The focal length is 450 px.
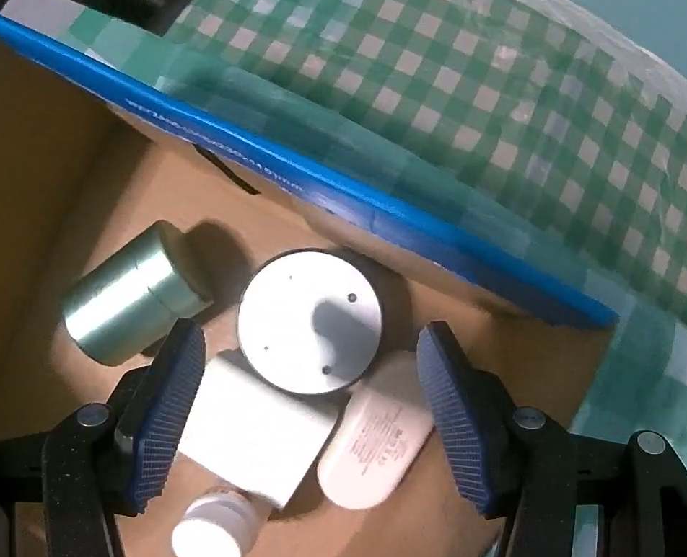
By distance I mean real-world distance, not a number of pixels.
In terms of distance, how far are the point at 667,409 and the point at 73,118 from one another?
1.126 feet

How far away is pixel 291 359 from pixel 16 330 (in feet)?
0.565

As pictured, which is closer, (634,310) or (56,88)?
(56,88)

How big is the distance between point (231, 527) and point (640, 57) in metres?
0.707

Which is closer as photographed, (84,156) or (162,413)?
(162,413)

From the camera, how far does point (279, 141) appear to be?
0.684 ft

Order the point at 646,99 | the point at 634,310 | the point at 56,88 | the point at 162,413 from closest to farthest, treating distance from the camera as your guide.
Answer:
the point at 162,413, the point at 56,88, the point at 634,310, the point at 646,99

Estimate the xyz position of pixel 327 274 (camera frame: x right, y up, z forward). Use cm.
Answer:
(-0.6, 0.1, 17.3)

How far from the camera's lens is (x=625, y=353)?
0.631 feet

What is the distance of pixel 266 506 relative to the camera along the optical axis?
0.185 meters

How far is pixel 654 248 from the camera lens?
520mm

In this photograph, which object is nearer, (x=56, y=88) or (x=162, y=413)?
(x=162, y=413)

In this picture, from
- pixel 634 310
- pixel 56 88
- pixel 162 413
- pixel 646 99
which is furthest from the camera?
pixel 646 99

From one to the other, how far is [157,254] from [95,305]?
0.037 m

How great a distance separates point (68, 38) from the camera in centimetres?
22.2

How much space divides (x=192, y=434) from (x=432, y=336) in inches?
4.62

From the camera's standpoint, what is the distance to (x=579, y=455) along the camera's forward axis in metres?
0.075

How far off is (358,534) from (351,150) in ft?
0.613

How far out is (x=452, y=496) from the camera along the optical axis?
0.127 m

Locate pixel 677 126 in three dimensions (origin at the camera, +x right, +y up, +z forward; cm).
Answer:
(50.7, 20.3, 50.0)

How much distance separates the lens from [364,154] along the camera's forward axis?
0.206 meters

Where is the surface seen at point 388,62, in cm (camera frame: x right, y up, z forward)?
(6.7, 29.8, 56.5)

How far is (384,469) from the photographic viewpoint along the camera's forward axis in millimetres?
170
